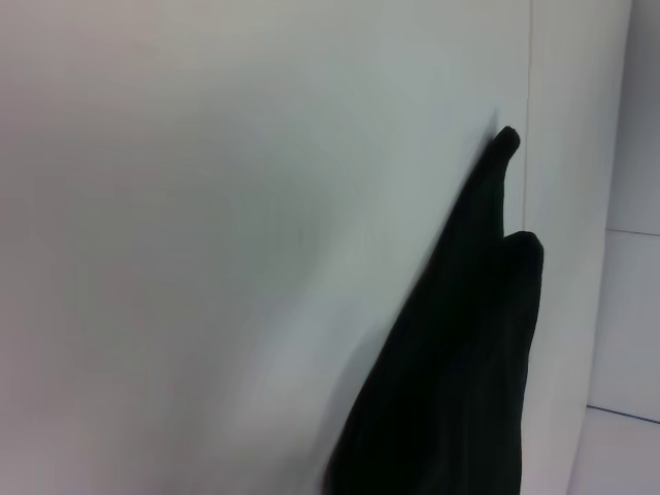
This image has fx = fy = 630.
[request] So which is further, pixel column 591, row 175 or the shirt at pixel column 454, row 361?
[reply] pixel column 591, row 175
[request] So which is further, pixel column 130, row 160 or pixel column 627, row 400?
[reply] pixel column 627, row 400
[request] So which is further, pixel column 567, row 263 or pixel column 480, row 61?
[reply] pixel column 567, row 263
